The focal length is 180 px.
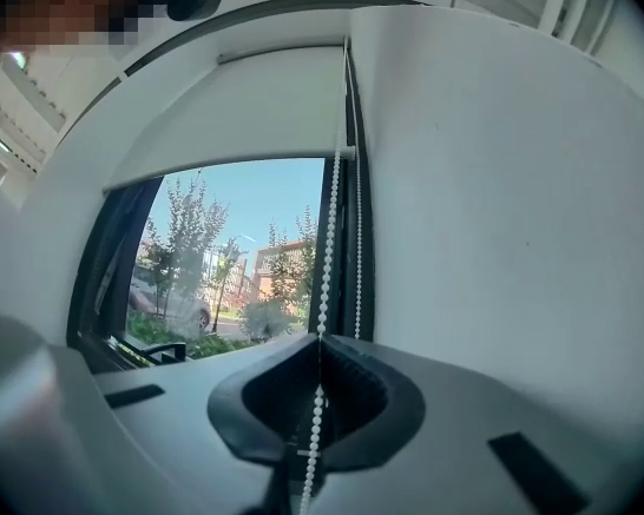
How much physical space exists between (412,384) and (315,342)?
0.185 feet

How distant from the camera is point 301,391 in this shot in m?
0.086

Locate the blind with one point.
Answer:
(238, 110)

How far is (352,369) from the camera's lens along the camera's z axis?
0.078 metres

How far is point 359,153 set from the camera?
0.940 feet

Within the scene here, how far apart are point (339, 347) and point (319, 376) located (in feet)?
0.102

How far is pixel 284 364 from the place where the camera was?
0.075m

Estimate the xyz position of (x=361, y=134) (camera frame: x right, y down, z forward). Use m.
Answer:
(0.079, -0.243, 0.305)

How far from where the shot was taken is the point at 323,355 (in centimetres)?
9.7

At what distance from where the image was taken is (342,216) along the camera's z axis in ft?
0.965

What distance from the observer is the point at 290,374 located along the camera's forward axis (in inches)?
3.11

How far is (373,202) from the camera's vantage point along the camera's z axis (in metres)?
0.246

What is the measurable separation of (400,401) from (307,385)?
0.198 feet

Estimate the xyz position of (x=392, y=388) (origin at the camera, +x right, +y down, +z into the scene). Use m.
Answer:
(0.026, 0.049, 0.056)

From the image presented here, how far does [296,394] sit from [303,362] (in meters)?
0.019
